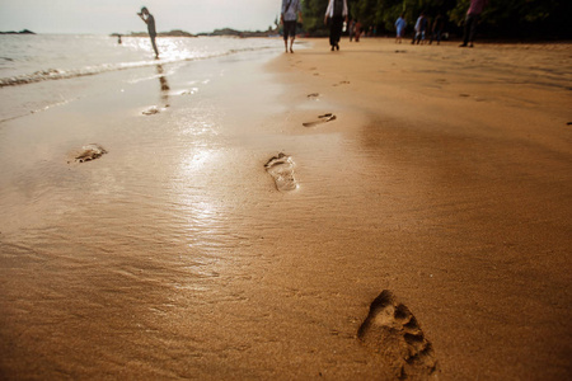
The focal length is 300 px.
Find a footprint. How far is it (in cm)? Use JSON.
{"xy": [282, 172], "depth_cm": 107.7}
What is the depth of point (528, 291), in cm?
72.8
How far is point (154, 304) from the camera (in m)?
0.74
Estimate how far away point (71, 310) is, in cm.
73.9
